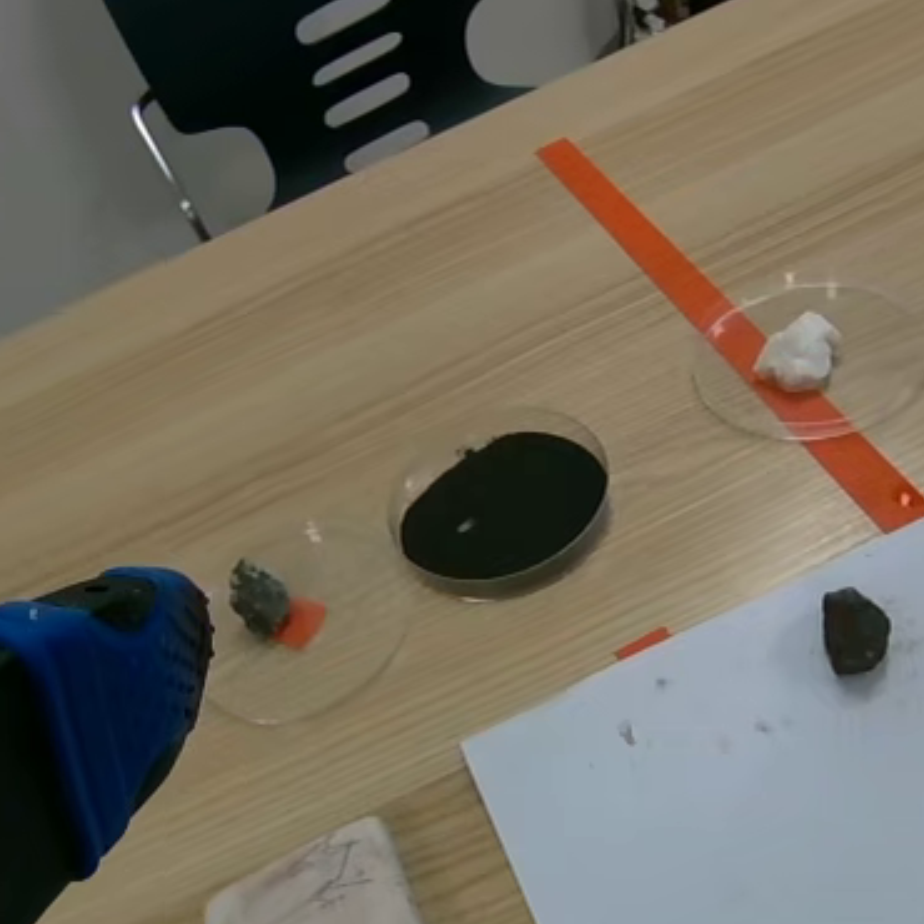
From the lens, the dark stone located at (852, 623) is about 30.2 cm away.
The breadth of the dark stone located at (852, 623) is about 1.9 cm.
